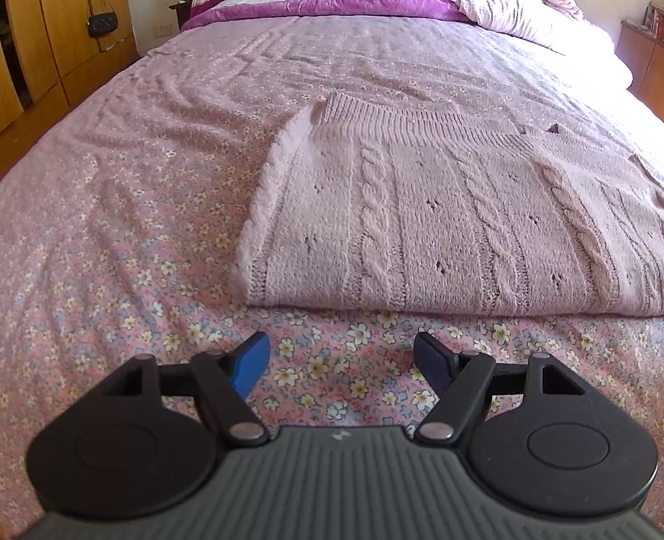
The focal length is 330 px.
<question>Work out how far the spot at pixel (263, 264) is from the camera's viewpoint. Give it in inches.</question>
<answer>6.7 inches</answer>
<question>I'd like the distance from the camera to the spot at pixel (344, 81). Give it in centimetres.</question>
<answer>39.4 centimetres</answer>
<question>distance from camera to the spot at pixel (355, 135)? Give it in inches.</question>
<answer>10.4 inches</answer>
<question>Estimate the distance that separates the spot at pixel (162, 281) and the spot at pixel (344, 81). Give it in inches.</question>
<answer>14.2 inches</answer>
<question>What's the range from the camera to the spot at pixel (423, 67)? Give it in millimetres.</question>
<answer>431 millimetres</answer>
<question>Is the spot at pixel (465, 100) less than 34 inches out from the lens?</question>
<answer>yes</answer>
